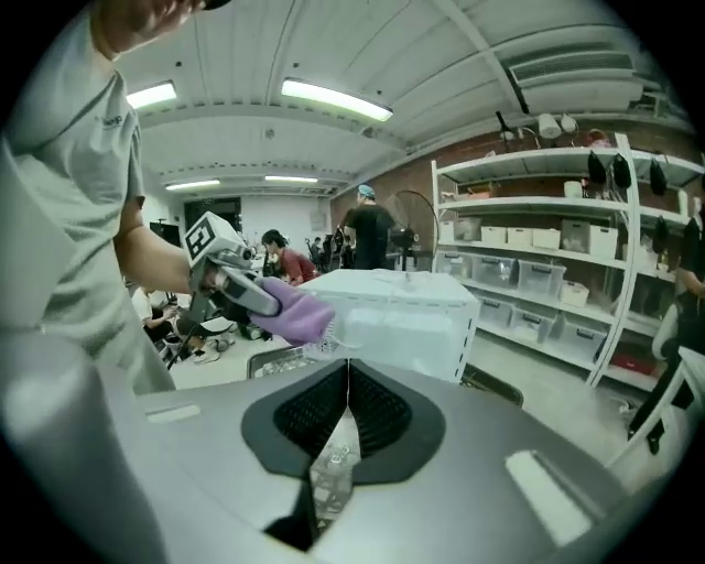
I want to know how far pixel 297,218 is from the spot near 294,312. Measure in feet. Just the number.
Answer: 17.2
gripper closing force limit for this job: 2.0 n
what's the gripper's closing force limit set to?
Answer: the closing force limit is 2.0 n.
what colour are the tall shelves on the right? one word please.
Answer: white
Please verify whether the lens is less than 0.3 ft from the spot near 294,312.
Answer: Nope
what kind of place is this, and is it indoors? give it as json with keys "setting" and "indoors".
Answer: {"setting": "workshop or lab room", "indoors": true}
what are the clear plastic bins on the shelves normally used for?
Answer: storing and organising things
